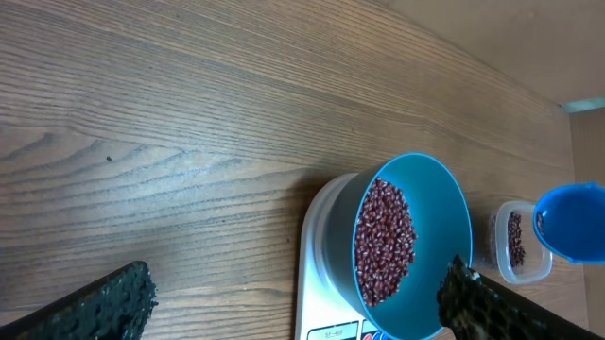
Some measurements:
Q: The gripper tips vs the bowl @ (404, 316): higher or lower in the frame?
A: Higher
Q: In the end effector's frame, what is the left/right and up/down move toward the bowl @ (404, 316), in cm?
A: Right by 9.9 centimetres, then down by 18.8 centimetres
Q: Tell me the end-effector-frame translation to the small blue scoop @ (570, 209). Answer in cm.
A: Right by 30.5 centimetres, then down by 12.0 centimetres, then forward by 22.3 centimetres
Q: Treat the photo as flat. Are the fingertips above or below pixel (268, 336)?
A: Above
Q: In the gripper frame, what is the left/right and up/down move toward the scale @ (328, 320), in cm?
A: Right by 2.6 centimetres, then down by 20.2 centimetres
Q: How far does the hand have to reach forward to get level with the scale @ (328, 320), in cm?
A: 14.2 centimetres
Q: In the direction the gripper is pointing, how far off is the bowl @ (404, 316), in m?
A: 0.135 metres
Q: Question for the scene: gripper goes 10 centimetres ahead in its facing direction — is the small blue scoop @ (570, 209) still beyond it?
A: Yes
